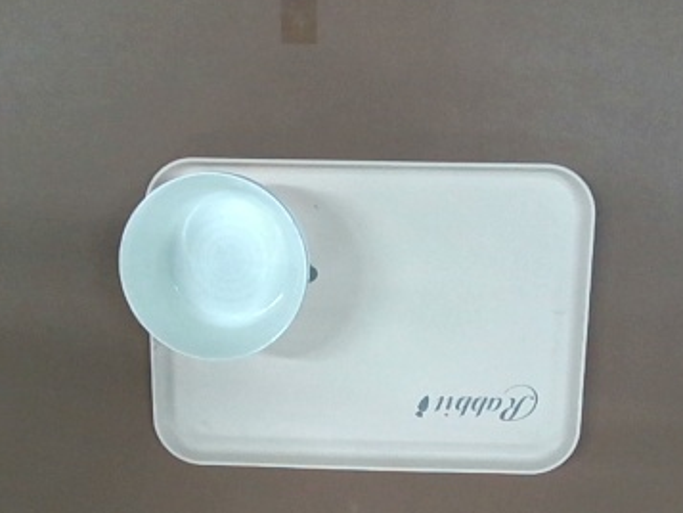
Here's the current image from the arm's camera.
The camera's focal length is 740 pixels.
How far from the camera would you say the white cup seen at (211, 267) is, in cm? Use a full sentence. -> The range from the camera to the white cup seen at (211, 267) is 50.5 centimetres.
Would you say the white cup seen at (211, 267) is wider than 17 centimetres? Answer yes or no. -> No
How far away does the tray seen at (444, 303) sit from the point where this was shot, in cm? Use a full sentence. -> The z-distance from the camera to the tray seen at (444, 303) is 52.2 centimetres.
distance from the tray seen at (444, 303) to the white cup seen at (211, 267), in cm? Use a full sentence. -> The 3D distance between the tray seen at (444, 303) and the white cup seen at (211, 267) comes to 16.3 centimetres.
